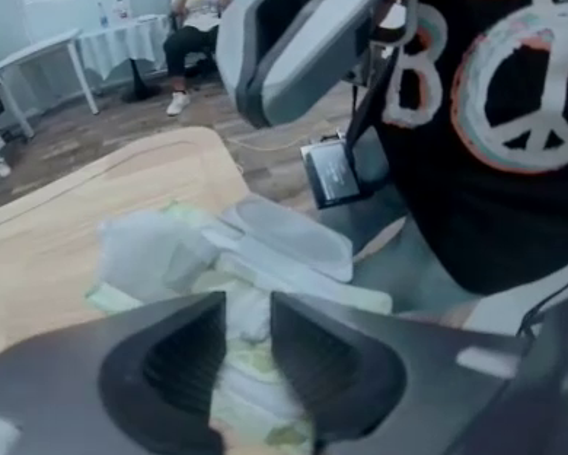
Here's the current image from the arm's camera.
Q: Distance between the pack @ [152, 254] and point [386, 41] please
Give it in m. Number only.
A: 0.183
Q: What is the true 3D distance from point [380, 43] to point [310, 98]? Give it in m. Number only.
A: 0.088
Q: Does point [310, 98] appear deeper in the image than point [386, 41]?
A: No
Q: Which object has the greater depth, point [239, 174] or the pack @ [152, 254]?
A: point [239, 174]
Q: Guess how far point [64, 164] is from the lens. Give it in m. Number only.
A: 1.092
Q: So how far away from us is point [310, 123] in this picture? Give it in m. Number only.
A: 1.588
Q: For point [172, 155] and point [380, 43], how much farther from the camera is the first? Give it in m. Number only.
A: 0.136
